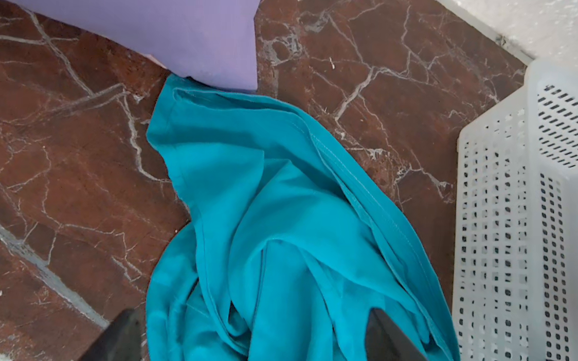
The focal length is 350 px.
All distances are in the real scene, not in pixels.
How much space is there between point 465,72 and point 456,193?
0.149m

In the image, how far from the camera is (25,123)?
229 mm

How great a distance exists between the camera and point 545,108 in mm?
388

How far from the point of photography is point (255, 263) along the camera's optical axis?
0.821 feet

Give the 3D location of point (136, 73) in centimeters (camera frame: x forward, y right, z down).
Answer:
(26.7, -12.7, -8.3)

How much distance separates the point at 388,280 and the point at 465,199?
0.471 feet

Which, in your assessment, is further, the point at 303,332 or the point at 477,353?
the point at 477,353

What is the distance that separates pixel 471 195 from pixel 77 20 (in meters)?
0.386

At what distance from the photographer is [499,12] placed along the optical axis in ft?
1.605

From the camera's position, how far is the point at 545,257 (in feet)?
1.554

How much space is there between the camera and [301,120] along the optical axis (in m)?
0.307

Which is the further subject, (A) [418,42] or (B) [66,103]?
(A) [418,42]

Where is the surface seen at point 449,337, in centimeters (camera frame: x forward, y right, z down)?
(33.8, 13.7, 12.4)

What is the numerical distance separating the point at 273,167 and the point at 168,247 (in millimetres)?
101

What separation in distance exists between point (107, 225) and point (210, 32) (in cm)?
15.4

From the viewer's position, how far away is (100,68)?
255mm

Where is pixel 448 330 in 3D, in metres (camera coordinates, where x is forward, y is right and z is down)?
(0.338, 0.136, 0.119)

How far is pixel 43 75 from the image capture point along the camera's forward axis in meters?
0.236

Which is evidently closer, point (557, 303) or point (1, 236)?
point (1, 236)

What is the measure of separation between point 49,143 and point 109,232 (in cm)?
7.6

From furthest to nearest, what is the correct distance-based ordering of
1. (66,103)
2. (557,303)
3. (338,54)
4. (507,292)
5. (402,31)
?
(557,303) → (402,31) → (338,54) → (507,292) → (66,103)

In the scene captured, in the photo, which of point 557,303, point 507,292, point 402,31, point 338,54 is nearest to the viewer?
point 507,292

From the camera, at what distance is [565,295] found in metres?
0.480
